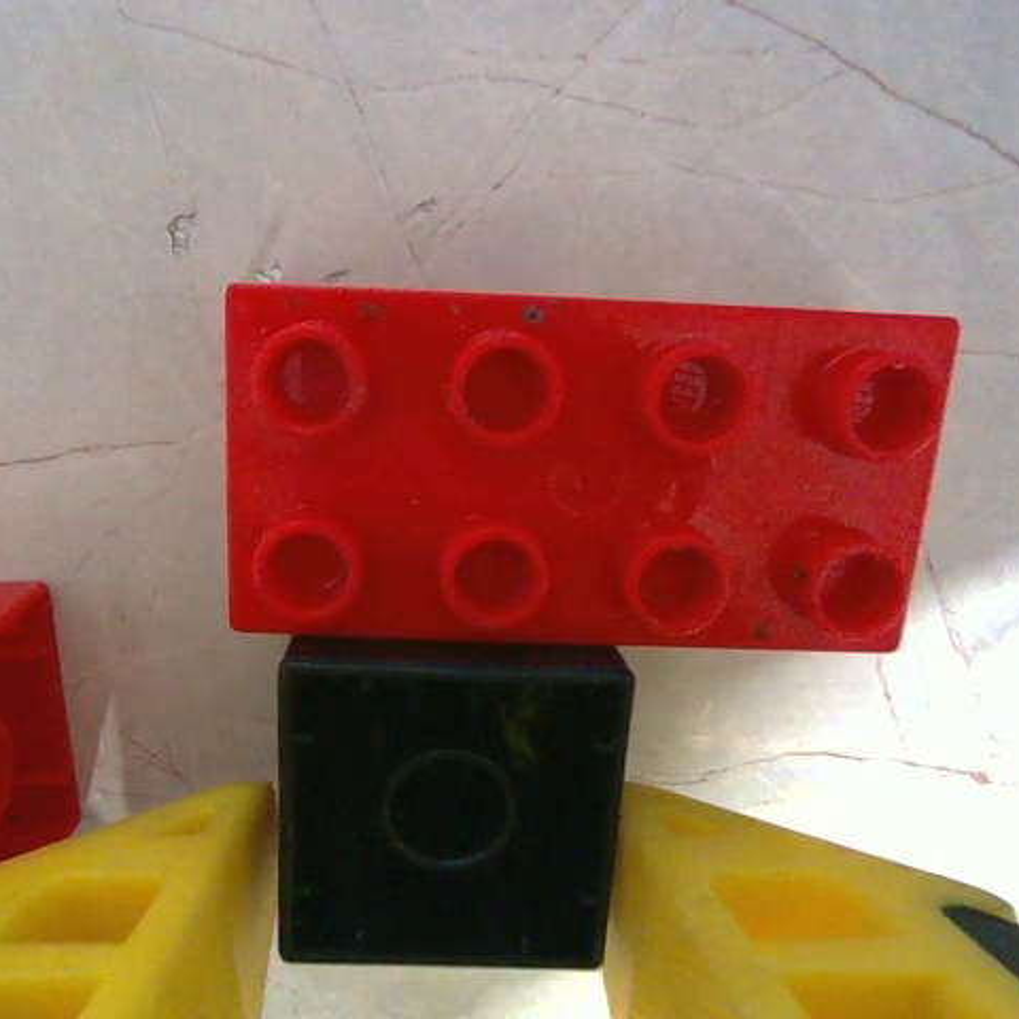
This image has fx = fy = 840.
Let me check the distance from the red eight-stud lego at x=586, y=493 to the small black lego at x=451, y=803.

32 millimeters

